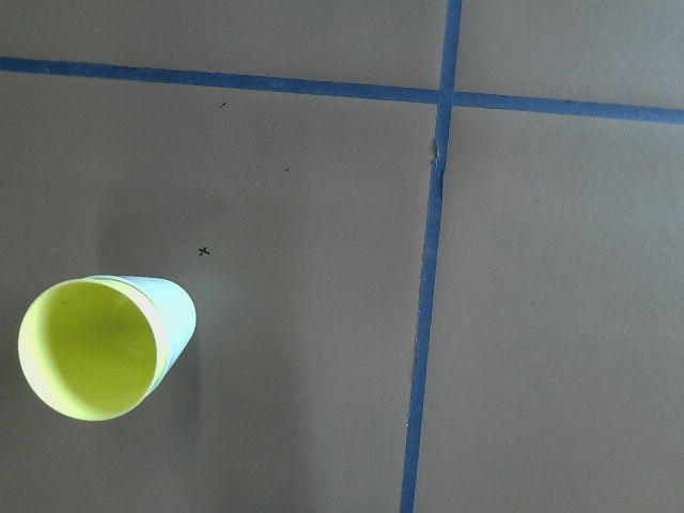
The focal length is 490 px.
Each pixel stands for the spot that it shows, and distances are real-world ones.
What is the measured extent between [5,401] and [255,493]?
7.80 inches

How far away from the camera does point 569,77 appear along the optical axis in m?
0.35

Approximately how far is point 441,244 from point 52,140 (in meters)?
0.29

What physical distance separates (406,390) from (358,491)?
0.08 metres

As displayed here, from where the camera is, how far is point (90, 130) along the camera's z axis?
0.35 meters

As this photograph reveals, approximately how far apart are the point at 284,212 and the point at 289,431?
0.532ft

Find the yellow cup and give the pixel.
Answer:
[92, 348]

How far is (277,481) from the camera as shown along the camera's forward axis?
1.209 feet

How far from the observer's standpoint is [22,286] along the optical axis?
14.22 inches

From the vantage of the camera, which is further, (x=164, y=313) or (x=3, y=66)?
(x=3, y=66)

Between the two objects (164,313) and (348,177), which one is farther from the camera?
(348,177)

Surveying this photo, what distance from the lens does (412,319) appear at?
0.36 metres

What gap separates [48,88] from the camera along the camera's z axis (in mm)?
354

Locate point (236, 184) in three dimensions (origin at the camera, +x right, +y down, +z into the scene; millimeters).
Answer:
(-77, -51, 357)

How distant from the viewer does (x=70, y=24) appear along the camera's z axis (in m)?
0.35

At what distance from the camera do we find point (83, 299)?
0.31 meters

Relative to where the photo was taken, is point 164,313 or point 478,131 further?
point 478,131

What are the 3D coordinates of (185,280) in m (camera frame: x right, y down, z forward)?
(-0.115, 0.019, 0.361)
